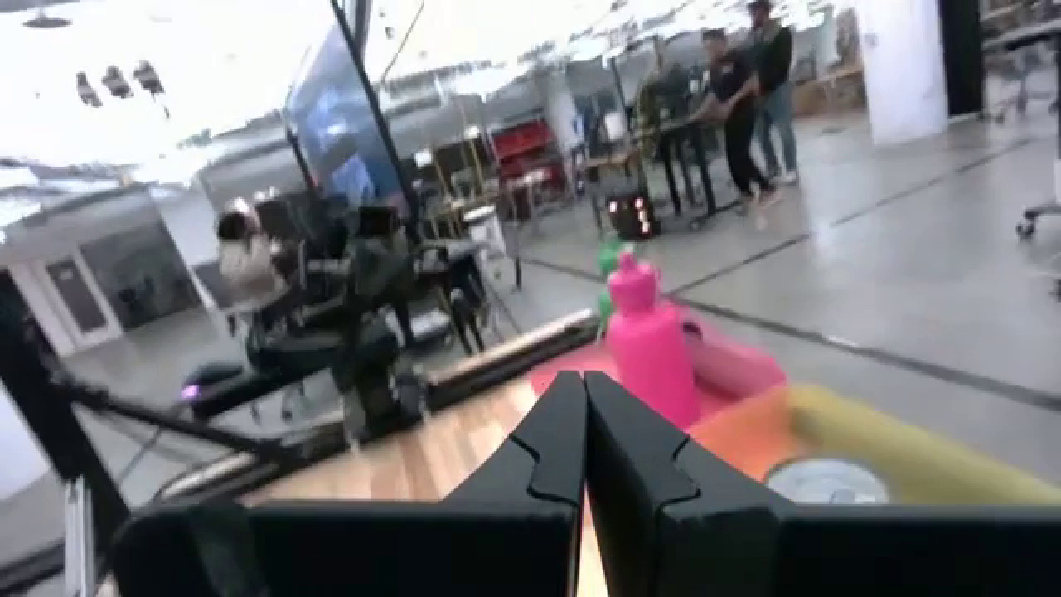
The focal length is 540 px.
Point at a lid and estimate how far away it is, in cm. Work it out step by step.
Position in the image: (632, 281)
Edge pixels: (633, 256), (633, 310)
Size in the image = 310 - 256 = 54 px
True size ≈ 5.4 cm
Distance = focal length × true size / size in the image = 540 × 5.4 / 54 = 54.0 cm
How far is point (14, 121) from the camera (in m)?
4.273
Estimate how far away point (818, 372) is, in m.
2.299
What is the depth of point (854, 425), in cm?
42.9
